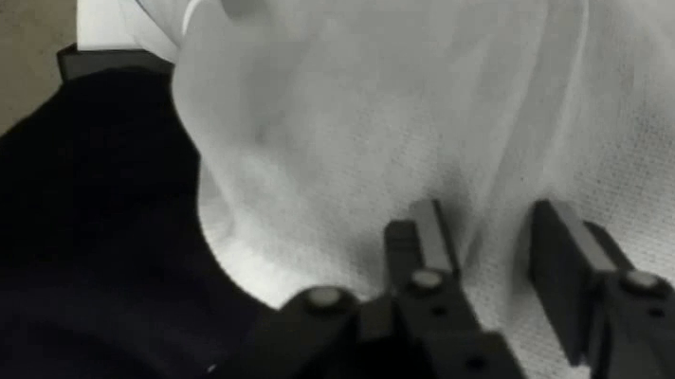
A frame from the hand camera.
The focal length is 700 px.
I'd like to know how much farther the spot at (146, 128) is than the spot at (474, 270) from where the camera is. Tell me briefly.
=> About 87 mm.
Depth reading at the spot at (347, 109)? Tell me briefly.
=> The spot at (347, 109) sits about 184 mm away.
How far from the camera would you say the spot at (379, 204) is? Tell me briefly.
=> Its depth is about 170 mm.
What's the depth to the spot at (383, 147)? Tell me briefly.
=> I'd estimate 175 mm.
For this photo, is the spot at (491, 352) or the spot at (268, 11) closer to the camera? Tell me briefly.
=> The spot at (491, 352), I think.
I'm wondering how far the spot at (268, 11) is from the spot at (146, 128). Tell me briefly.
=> 60 mm or so.
